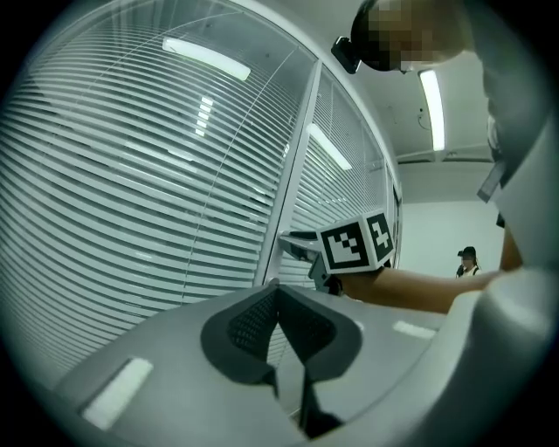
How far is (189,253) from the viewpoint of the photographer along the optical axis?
21.7cm

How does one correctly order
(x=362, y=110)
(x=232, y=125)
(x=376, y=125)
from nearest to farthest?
(x=232, y=125) < (x=362, y=110) < (x=376, y=125)

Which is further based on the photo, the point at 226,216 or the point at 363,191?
the point at 363,191

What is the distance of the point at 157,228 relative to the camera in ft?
0.603

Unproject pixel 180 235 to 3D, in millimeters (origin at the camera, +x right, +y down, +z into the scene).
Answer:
(-185, 24, 209)

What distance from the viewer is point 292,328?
8.4cm

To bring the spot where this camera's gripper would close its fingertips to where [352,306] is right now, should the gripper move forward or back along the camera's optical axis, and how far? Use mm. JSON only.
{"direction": "back", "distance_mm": 46}

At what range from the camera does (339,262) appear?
15.0 centimetres

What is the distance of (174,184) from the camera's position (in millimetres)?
200

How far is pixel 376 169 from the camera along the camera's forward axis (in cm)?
104.6

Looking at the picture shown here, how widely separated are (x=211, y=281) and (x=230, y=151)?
28.4 centimetres

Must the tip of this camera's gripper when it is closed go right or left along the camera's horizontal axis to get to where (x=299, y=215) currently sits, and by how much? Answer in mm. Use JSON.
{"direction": "right", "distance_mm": 46}

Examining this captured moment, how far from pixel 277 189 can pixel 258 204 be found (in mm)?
70

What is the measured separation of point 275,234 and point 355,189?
2.021 ft

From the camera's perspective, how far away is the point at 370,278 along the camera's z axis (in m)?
0.138

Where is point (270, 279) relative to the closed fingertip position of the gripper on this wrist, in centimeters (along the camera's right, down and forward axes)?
(-3.1, 7.9, 17.9)

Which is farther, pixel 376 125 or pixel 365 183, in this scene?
pixel 376 125

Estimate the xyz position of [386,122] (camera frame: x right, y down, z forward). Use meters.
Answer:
(2.026, -1.912, 1.745)

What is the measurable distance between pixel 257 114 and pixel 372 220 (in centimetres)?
38.0

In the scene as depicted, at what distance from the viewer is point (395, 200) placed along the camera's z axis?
185.6 centimetres

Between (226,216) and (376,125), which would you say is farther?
(376,125)

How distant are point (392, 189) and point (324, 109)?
1.799 m

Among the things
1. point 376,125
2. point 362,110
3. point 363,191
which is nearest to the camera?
point 363,191

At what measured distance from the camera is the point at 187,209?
217 millimetres

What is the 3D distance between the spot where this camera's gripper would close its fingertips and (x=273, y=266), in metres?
0.194

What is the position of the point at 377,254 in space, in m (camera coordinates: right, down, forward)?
(0.107, 0.035, 0.123)

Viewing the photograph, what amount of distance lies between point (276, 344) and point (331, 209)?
0.521m
